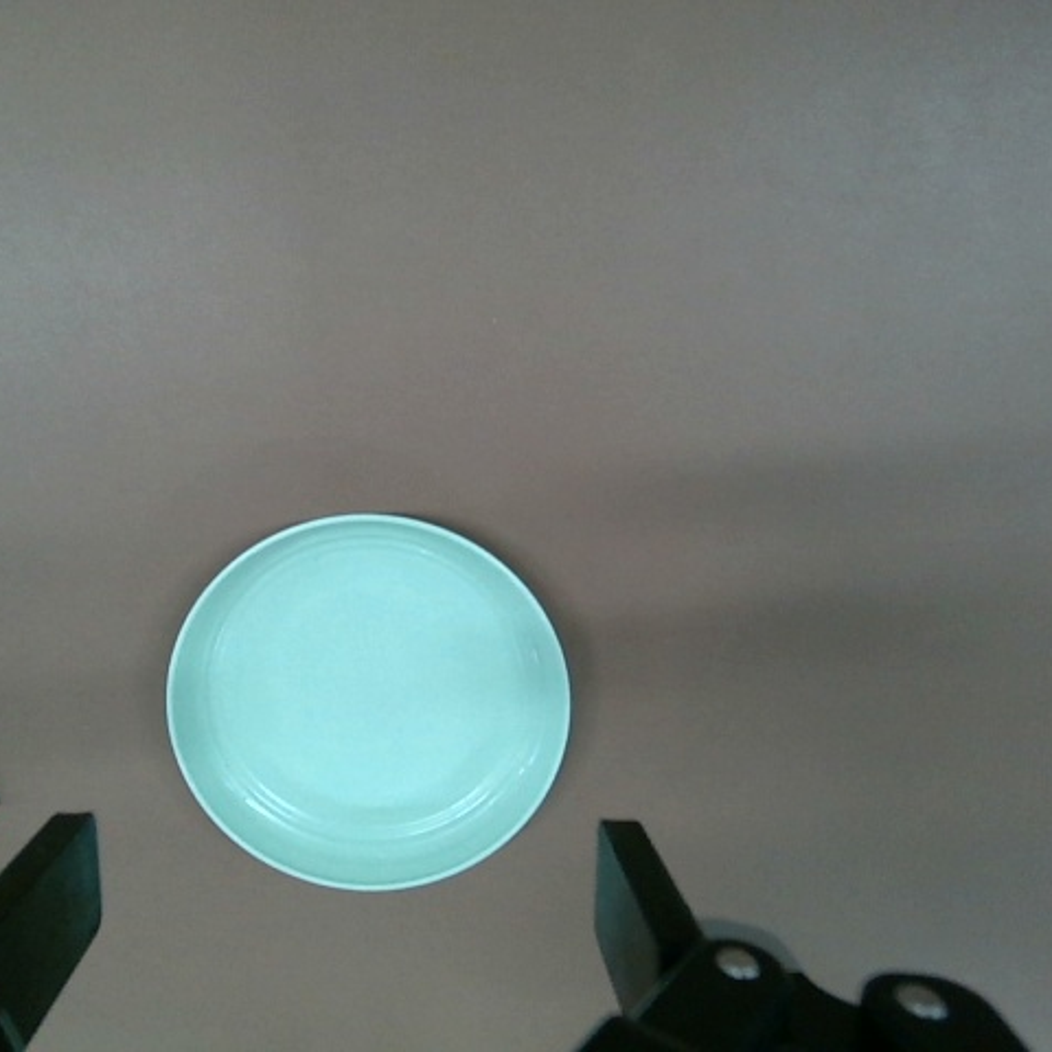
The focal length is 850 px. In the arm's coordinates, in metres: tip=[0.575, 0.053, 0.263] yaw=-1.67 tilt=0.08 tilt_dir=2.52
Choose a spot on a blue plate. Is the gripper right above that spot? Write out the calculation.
Blue plate: at (369, 695)
Going straight down, the gripper lands at: (404, 552)
Offset right in the image ~ -0.020 m
Offset up in the image ~ -0.076 m
Image right, in the arm's axes = (cos(yaw), sin(yaw)) = (cos(-1.67), sin(-1.67)) = (-0.099, -0.995)
Image up, in the arm's axes = (-sin(yaw), cos(yaw)) = (0.995, -0.099)
Move = offset right * image right + offset up * image up = -0.020 * (-0.099, -0.995) + (-0.076) * (0.995, -0.099) = (-0.074, 0.027) m
Goal = tip + move = (0.575, 0.053) + (-0.074, 0.027) = (0.501, 0.080) m
Length of the move = sqrt((-0.074)**2 + 0.027**2) = 0.079 m
Lined up (within 0.02 m)? 0.079 >= 0.02, so no
